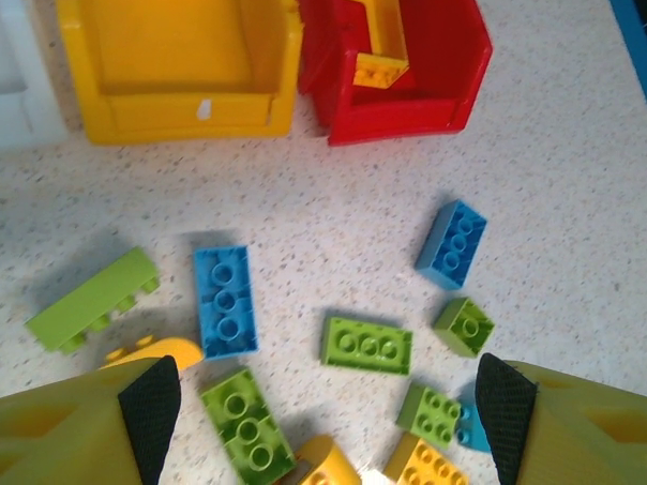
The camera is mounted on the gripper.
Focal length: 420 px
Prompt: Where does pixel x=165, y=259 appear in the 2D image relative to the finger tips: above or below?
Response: Above

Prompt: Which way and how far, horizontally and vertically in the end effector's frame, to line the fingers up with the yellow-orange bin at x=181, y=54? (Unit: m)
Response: Left 0.104 m; up 0.049 m

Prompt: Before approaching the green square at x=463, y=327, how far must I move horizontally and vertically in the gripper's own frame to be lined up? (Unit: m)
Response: Right 0.097 m; down 0.129 m

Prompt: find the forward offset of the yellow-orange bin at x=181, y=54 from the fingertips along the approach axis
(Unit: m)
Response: 0.241 m

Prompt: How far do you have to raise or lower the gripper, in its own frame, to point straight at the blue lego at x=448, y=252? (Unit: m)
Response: Down 0.088 m

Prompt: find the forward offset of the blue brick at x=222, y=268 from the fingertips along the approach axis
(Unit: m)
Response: 0.145 m

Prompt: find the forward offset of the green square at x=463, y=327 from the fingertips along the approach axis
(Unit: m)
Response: 0.170 m

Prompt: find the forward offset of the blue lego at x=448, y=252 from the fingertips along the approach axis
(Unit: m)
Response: 0.208 m

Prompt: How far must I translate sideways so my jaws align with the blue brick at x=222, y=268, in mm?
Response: Left 65 mm

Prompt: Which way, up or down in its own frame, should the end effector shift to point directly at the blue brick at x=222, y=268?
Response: Down

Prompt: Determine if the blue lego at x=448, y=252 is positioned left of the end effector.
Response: No

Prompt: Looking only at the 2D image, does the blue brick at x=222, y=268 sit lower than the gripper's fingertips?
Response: No

